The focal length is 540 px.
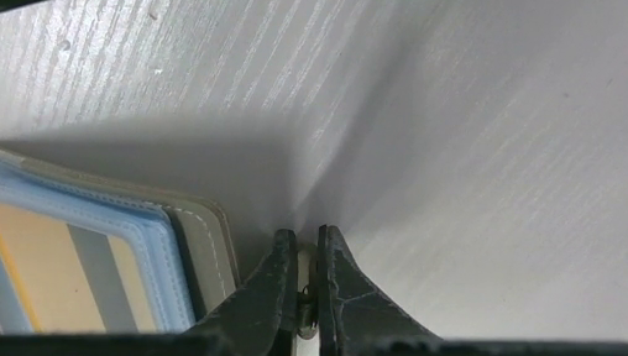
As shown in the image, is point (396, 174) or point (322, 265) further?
point (396, 174)

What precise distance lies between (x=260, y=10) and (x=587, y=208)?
10.3 cm

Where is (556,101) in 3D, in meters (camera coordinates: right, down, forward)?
(0.061, -0.019, 0.134)

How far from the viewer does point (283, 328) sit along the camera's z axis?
8.2 centimetres

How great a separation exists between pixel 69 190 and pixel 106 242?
1.7 centimetres

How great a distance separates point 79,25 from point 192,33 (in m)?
0.027

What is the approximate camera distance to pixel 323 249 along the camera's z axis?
0.125 meters

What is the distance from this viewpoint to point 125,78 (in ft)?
0.434

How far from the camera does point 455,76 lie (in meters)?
0.131

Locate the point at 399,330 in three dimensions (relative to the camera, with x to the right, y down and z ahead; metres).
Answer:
(0.013, 0.023, 0.081)

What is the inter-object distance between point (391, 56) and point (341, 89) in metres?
0.014

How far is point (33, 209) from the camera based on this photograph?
0.143m

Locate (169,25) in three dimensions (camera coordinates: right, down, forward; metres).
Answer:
(-0.034, -0.036, 0.126)

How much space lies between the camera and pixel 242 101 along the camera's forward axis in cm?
13.5

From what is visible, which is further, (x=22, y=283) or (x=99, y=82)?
(x=22, y=283)

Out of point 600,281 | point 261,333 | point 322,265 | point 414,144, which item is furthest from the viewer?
point 600,281

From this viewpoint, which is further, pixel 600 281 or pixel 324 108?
pixel 600 281

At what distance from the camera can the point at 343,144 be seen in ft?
0.459

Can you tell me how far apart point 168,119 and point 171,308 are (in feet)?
0.183

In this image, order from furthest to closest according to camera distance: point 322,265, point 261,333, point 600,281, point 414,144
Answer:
point 600,281 > point 414,144 > point 322,265 > point 261,333

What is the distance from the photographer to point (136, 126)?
0.454 ft

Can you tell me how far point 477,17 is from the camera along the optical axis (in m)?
0.124

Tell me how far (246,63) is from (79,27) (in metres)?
0.040
